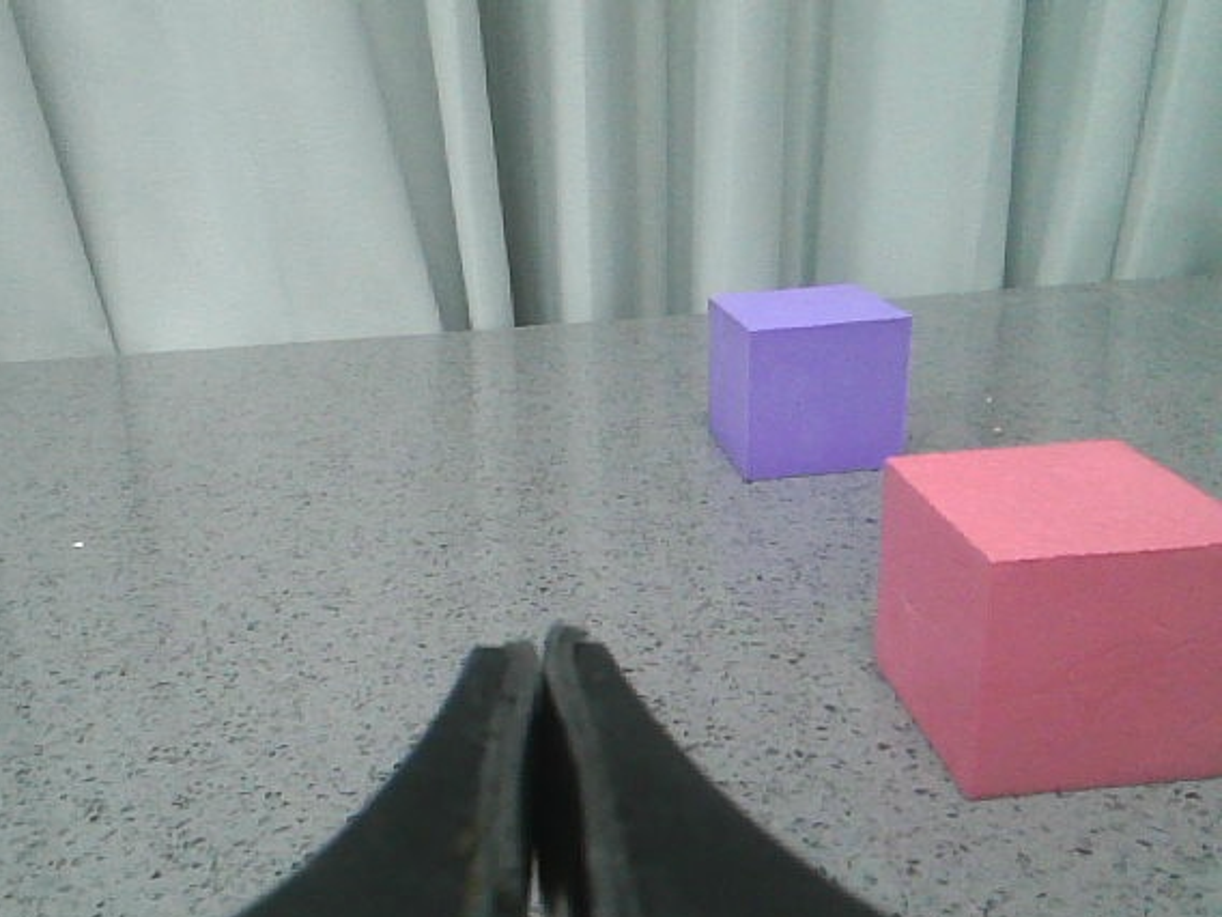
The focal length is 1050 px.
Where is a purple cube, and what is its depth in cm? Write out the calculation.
Pixel: (807, 360)
Endpoints: (711, 382), (906, 382)
Size in pixels = 906 - 711 = 195 px
Real size ~ 7.7 cm
Depth = focal length * real size / size in pixels = 1050 * 7.7 / 195 = 41.5 cm
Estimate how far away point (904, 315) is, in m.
0.386
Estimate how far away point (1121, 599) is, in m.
0.216
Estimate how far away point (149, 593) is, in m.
0.349
